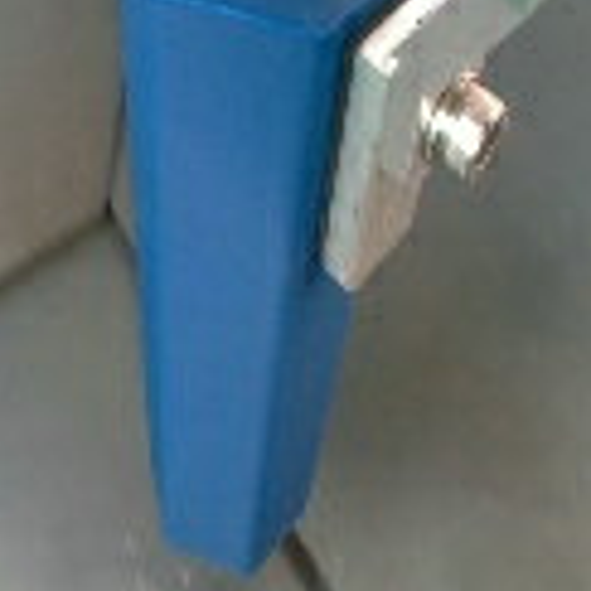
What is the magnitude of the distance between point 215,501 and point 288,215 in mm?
76

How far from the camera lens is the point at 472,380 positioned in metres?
0.265

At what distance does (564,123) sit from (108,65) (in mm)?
199

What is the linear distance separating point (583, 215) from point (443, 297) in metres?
0.049

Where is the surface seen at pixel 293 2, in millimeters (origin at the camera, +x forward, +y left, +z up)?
(116, 1, 34)

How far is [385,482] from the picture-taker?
0.277m

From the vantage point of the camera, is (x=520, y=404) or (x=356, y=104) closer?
(x=356, y=104)

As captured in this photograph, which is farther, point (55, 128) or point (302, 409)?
point (55, 128)

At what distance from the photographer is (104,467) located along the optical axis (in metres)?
0.307

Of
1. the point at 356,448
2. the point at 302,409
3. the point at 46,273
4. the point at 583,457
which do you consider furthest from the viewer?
the point at 46,273

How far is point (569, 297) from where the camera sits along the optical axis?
0.831 ft

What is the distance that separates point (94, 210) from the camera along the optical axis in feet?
1.154

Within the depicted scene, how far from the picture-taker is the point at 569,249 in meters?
0.254

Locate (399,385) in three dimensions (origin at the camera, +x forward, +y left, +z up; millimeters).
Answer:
(277, -36, -24)

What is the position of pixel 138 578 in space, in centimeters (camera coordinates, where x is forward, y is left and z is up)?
(28.8, 6.1, -8.2)

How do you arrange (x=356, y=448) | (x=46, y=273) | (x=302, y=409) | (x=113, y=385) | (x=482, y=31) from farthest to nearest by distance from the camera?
(x=46, y=273) > (x=113, y=385) > (x=356, y=448) > (x=302, y=409) > (x=482, y=31)

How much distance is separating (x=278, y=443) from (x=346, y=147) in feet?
0.222

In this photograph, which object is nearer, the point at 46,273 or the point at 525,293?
the point at 525,293

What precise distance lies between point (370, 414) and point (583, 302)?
7.7 centimetres

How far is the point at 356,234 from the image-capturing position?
5.18 inches

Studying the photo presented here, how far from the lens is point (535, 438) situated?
0.836 feet

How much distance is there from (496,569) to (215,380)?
136 millimetres

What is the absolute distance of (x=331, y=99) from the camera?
0.403 feet
